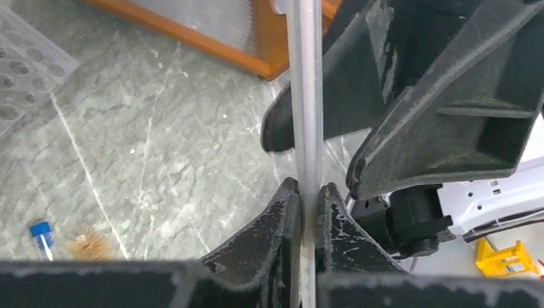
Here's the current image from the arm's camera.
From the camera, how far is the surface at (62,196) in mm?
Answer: Roughly 388 mm
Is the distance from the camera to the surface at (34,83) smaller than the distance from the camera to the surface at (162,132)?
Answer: Yes
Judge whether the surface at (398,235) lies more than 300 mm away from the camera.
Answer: Yes
